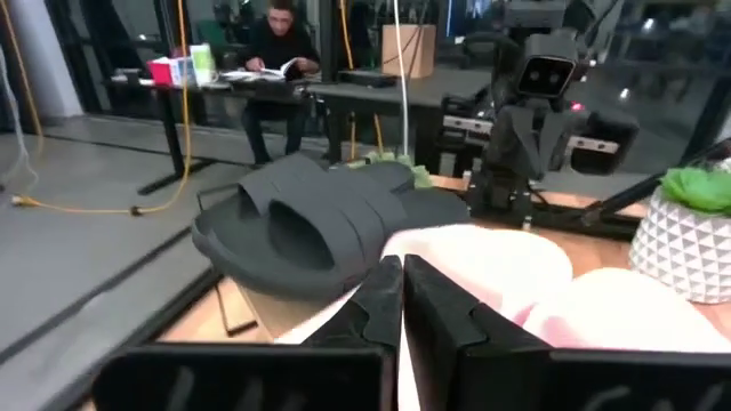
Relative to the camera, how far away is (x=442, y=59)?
4.695ft

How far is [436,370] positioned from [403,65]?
1.259m

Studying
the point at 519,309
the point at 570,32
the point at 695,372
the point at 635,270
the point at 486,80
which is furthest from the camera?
the point at 486,80

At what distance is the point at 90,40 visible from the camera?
4115 millimetres

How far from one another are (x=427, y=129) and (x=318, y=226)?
0.801 m

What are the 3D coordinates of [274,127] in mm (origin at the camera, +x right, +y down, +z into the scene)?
(-927, -805, 3627)

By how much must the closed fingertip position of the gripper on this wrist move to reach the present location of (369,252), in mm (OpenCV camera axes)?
(-10, 11, 146)

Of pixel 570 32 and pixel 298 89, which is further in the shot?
pixel 298 89

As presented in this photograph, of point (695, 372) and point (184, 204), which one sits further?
point (184, 204)

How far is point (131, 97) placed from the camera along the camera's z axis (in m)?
4.335

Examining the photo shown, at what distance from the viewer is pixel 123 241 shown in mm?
2220

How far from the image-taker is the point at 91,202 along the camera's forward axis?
8.721ft

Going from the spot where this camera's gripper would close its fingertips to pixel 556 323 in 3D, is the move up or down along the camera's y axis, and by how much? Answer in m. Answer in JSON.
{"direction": "down", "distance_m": 0.038}

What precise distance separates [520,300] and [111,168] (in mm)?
3874

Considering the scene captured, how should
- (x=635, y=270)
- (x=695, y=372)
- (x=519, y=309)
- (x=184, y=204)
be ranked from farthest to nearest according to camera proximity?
(x=184, y=204) → (x=635, y=270) → (x=519, y=309) → (x=695, y=372)

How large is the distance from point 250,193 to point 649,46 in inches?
150.26

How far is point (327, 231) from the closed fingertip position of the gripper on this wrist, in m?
0.142

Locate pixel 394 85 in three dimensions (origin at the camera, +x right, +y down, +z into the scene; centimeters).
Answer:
(7.8, -38.0, 112.9)

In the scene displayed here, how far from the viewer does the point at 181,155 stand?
3.160 m

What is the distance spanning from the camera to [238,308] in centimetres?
47.8

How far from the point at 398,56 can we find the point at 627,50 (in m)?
2.928

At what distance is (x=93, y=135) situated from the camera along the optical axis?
404.3 cm

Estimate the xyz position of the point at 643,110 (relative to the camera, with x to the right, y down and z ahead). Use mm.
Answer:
(2385, -861, 3175)

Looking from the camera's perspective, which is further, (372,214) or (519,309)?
(372,214)

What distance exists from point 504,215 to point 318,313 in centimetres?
52.0

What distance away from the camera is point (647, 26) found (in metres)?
2.949

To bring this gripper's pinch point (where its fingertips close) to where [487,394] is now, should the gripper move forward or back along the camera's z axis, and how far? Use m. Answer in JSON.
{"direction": "back", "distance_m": 0.060}
